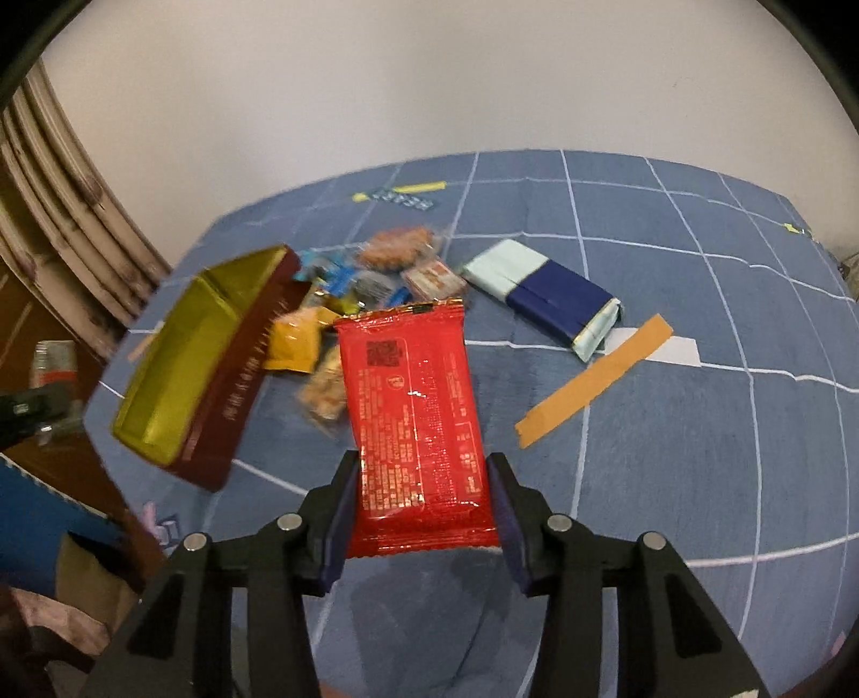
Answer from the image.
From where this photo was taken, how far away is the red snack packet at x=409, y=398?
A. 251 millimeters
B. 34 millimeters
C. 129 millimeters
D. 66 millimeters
C.
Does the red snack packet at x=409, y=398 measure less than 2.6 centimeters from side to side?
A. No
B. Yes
A.
